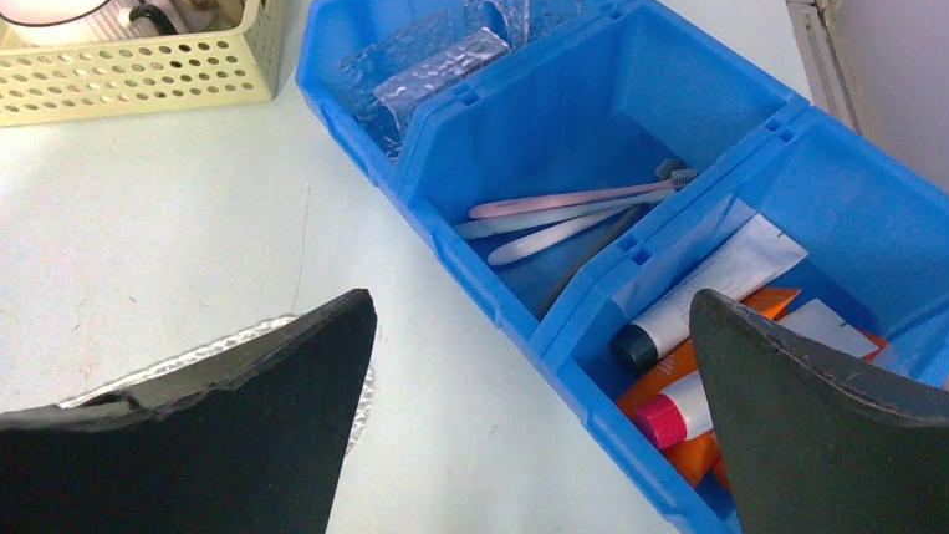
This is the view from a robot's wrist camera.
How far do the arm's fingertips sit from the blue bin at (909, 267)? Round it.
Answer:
The fingertips are 32 cm from the blue bin at (909, 267).
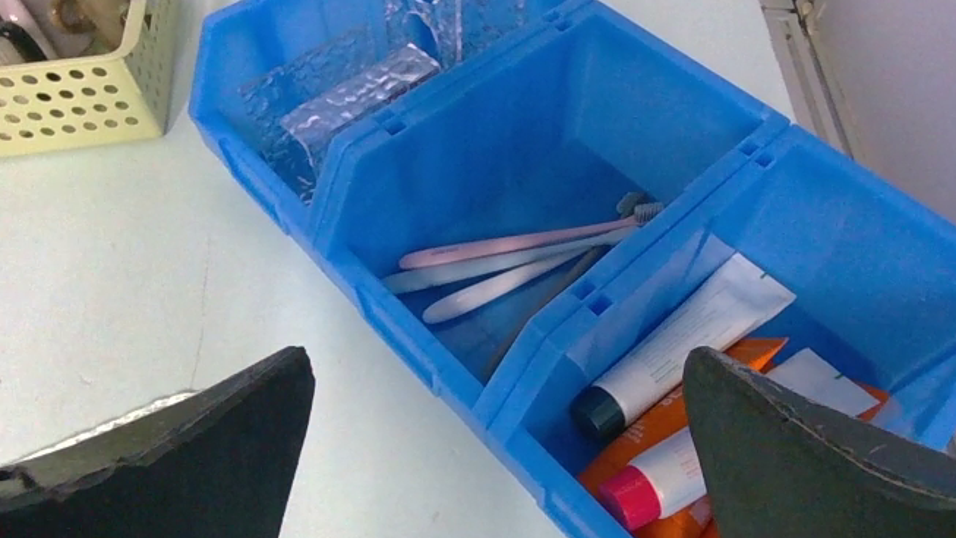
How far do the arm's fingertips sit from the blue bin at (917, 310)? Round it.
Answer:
The fingertips are 31 cm from the blue bin at (917, 310).
